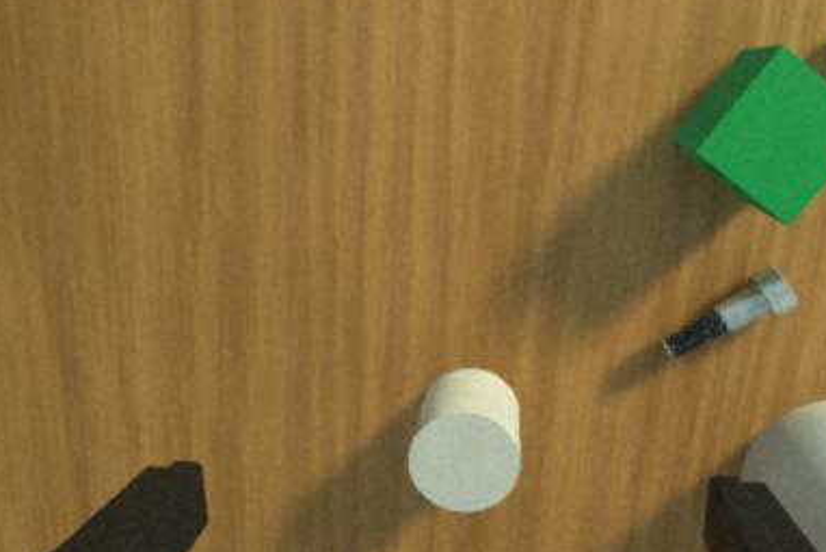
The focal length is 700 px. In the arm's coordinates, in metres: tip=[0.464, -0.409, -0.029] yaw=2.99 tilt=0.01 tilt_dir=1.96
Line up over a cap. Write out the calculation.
Cap: at (465, 442)
Going straight down, the gripper lands at: (463, 436)
Gap right in the picture ≈ 0.001 m
Gap up in the picture ≈ -0.002 m
Picture right, in the arm's axes = (cos(yaw), sin(yaw)) = (cos(2.99), sin(2.99)) = (-0.989, 0.151)
Picture up, in the arm's axes = (-sin(yaw), cos(yaw)) = (-0.151, -0.989)
Move = gap right × picture right + gap up × picture up = 0.001 × (-0.989, 0.151) + (-0.002) × (-0.151, -0.989) = (-0.001, 0.002) m
New position = tip + move = (0.464, -0.409) + (-0.001, 0.002) = (0.463, -0.407) m
Distance to move = √((-0.001)² + 0.002²) = 0.002 m
Lined up to begin with (within 0.02 m)? 0.002 < 0.02, so yes
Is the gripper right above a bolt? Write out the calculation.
Bolt: at (736, 312)
Going straight down, the gripper lands at: (463, 436)
Gap right in the picture ≈ 0.067 m
Gap up in the picture ≈ 0.027 m
Picture right, in the arm's axes = (cos(yaw), sin(yaw)) = (cos(2.99), sin(2.99)) = (-0.989, 0.151)
Picture up, in the arm's axes = (-sin(yaw), cos(yaw)) = (-0.151, -0.989)
Move = gap right × picture right + gap up × picture up = 0.067 × (-0.989, 0.151) + 0.027 × (-0.151, -0.989) = (-0.070, -0.017) m
New position = tip + move = (0.464, -0.409) + (-0.070, -0.017) = (0.394, -0.426) m
Distance to move = √((-0.070)² + (-0.017)²) = 0.072 m
Lined up (within 0.02 m)? 0.072 ≥ 0.02, so no
